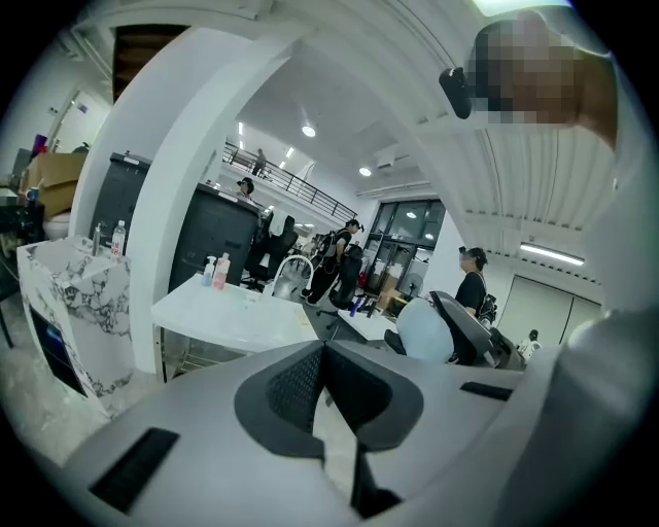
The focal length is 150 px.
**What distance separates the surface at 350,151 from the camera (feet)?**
16.5

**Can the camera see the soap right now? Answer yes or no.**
Yes.

